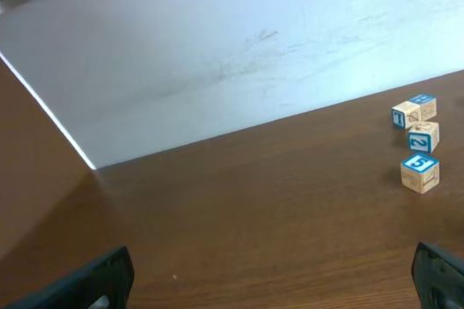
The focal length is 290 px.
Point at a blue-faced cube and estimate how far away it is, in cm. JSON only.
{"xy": [421, 165], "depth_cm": 31.9}
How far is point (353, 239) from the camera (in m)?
0.301
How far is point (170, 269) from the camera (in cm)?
34.3
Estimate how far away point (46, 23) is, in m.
0.550
